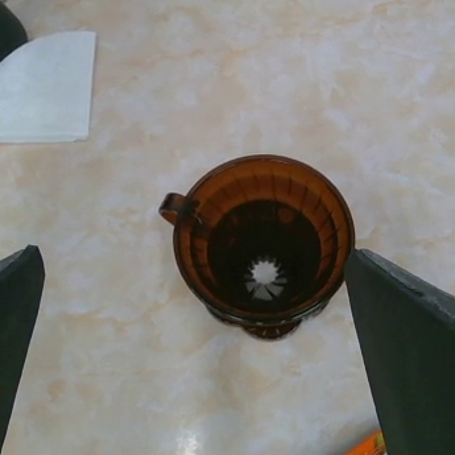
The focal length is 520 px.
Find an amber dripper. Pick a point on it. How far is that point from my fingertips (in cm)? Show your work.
Where the fingertips would meet: pixel (194, 260), depth ≈ 14.9 cm
Amber dripper: pixel (264, 238), depth ≈ 37.2 cm
Forward = object depth - fingertip depth = 37.2 - 14.9 = 22.3 cm
Right of the fingertips ≈ 4.5 cm
Down from the fingertips ≈ 1.4 cm
Straight-line distance = sqrt(forward^2 + right^2 + down^2) = sqrt(22.3^2 + 4.5^2 + 1.4^2) = 22.8 cm
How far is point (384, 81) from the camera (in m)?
0.437
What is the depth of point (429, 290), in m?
0.109
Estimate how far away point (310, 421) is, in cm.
33.1
